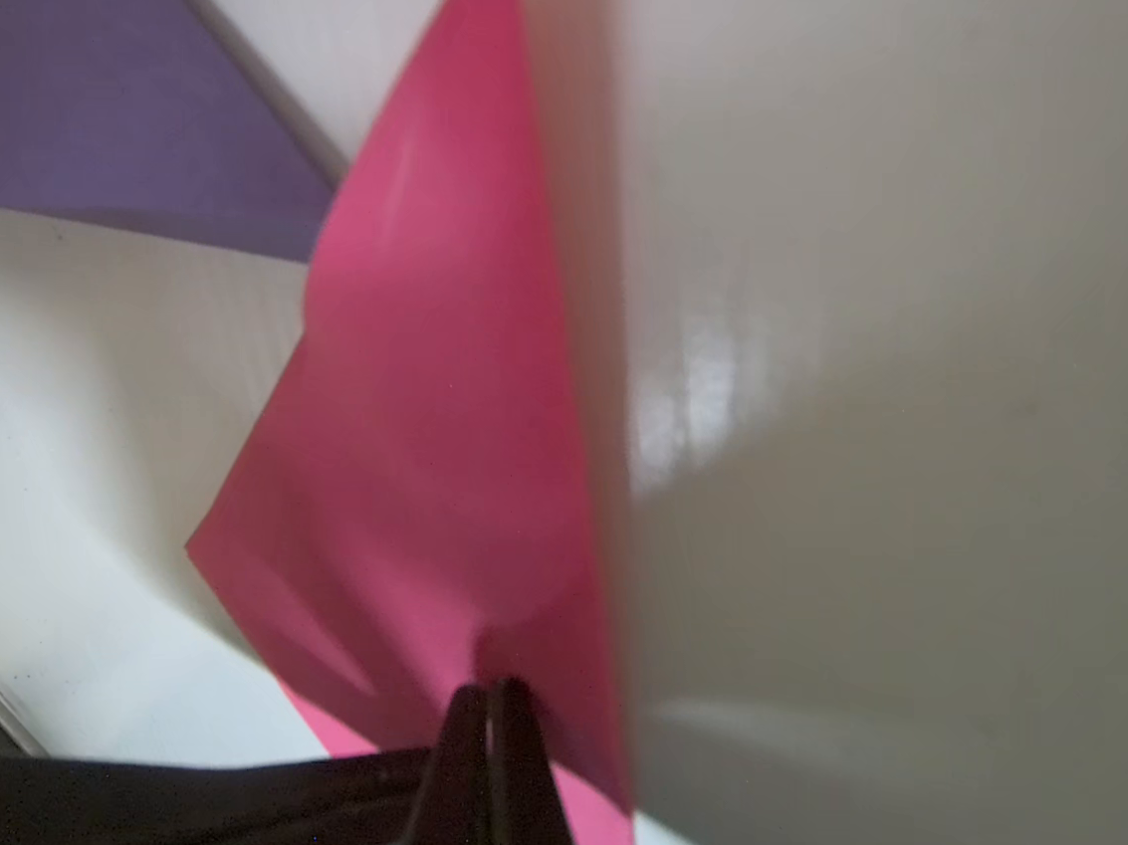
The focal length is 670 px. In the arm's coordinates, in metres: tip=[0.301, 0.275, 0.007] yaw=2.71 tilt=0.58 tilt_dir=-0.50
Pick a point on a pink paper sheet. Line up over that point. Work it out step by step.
Pink paper sheet: pixel (391, 548)
Where the gripper would land: (488, 721)
Offset right in the picture ~ -0.017 m
Offset up in the picture ~ 0.022 m
Picture right, in the arm's axes = (cos(yaw), sin(yaw)) = (cos(2.71), sin(2.71)) = (-0.908, 0.418)
Picture up, in the arm's axes = (-sin(yaw), cos(yaw)) = (-0.418, -0.908)
Move = offset right * picture right + offset up * picture up = -0.017 * (-0.908, 0.418) + 0.022 * (-0.418, -0.908) = (0.006, -0.027) m
New position = tip + move = (0.301, 0.275) + (0.006, -0.027) = (0.307, 0.248) m
Distance to move = sqrt(0.006**2 + (-0.027)**2) = 0.028 m
Lined up already (within 0.02 m)? 0.028 >= 0.02, so no
